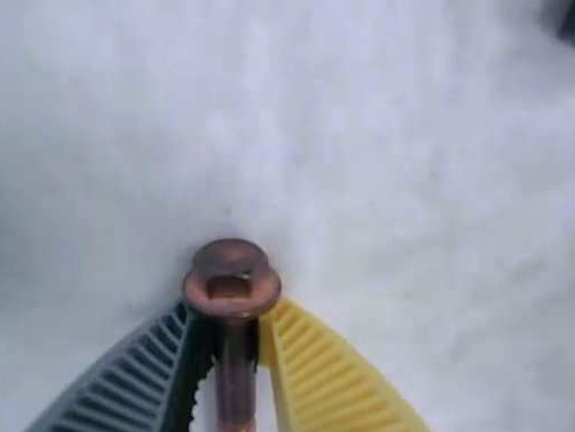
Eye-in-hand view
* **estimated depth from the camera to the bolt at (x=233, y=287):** 10.7 centimetres.
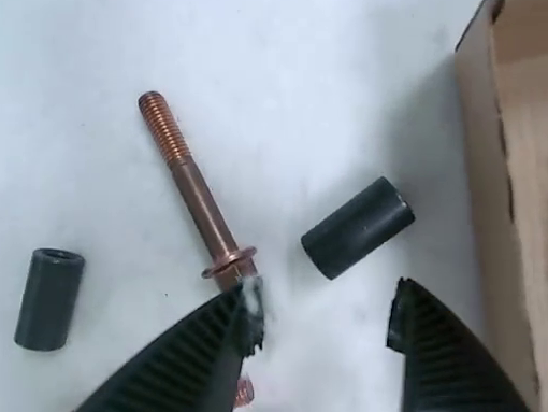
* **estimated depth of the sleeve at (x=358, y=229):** 15.6 centimetres.
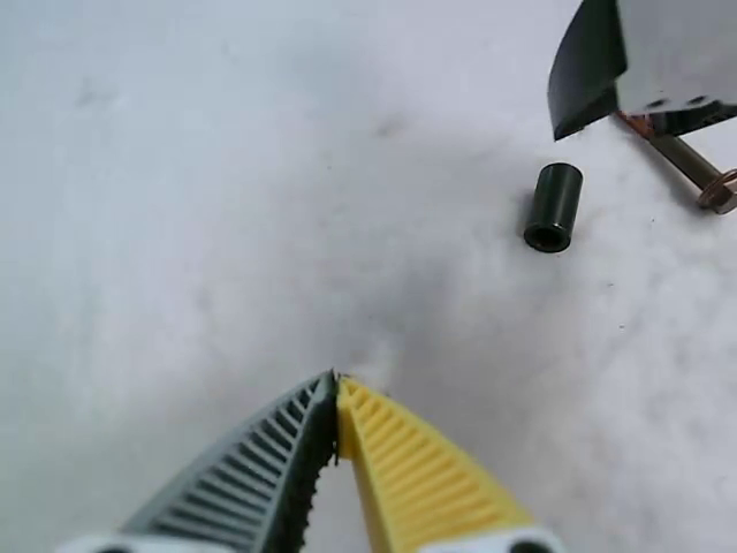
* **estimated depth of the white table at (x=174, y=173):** 23.6 centimetres.
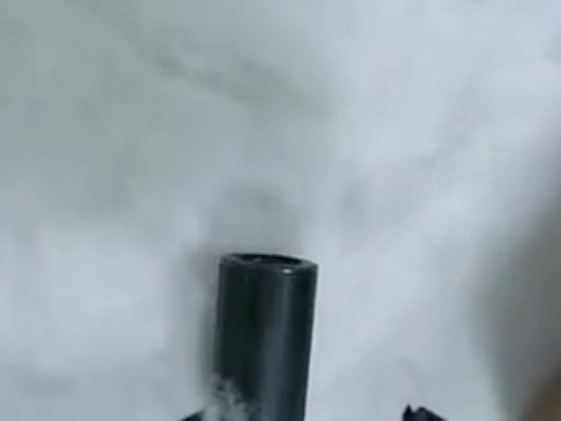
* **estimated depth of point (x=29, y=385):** 16.3 centimetres.
